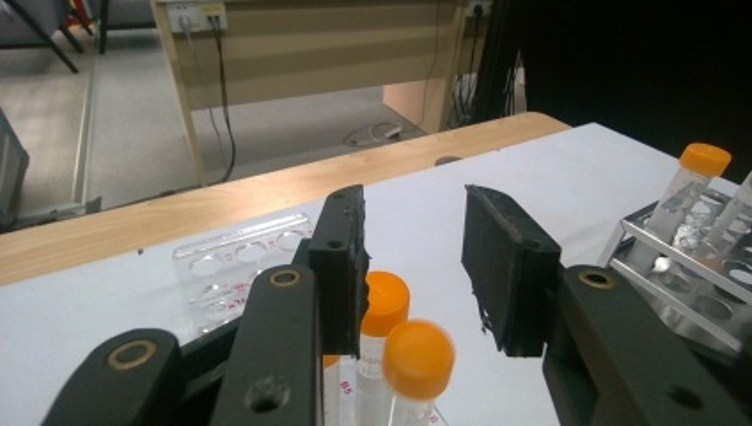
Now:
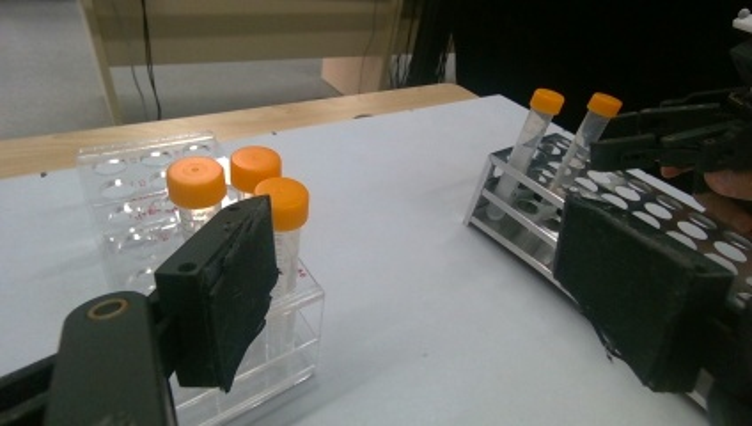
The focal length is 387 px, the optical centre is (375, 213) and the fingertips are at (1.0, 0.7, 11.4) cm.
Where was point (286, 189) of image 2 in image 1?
[424, 351]
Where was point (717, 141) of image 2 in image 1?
out of view
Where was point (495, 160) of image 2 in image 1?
[628, 226]
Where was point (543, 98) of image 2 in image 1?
[700, 157]
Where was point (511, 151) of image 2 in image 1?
[650, 215]
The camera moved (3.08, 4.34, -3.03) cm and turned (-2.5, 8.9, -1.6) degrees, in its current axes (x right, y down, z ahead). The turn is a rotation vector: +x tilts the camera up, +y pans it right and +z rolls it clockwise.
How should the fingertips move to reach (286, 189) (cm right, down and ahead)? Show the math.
Match in image 1: (424, 351)
Lens distortion: small
Without the rotation = (424, 351) rotated by (2.5, -8.9, 1.6) degrees = (360, 332)
Parallax in y = 332 - 189 = 143 px
Pixels from centre = 332 - 213 = 119 px
Depth = (focal length · move down - pixels from centre · move ahead) / parallax = (387 · 4.34 - 119 · (-3.03)) / 143 = (1679.58 - (-360.57)) / 143 = 2040.15 / 143 = 14.3 cm
Right of the camera = (x - centre x) · depth / focal length = (286 - 375) · 14.3 / 387 = -3.3 cm
Down from the camera = (y - centre y) · depth / focal length = (189 - 213) · 14.3 / 387 = -0.9 cm
From the fingertips = (right, down, depth) - fingertips = (-3.3, -0.9, 14.3) - (1.0, 0.7, 11.4) = (-4.3, -1.6, 2.9) cm
Between the fingers? no
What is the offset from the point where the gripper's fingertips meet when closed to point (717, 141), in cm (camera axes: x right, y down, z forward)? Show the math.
Match in image 1: out of view, so can't triangulate
Depth ≈ 24.8 cm
Right of the camera ≈ 22.2 cm
Down from the camera ≈ -4.7 cm
From the fingertips = (right, down, depth) - fingertips = (22.2, -4.7, 24.8) - (1.0, 0.7, 11.4) = (21.2, -5.4, 13.4) cm
Between the fingers? no
